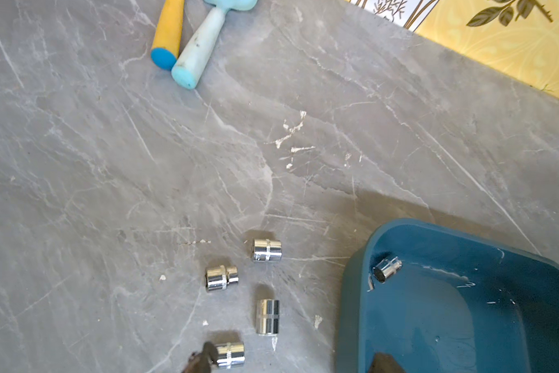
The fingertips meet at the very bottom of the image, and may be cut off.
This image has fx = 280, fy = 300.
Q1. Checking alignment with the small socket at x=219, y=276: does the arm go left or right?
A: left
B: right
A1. A: left

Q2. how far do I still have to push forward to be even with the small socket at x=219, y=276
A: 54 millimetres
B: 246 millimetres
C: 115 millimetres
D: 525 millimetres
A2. C: 115 millimetres

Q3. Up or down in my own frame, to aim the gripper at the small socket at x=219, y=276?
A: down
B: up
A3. A: down

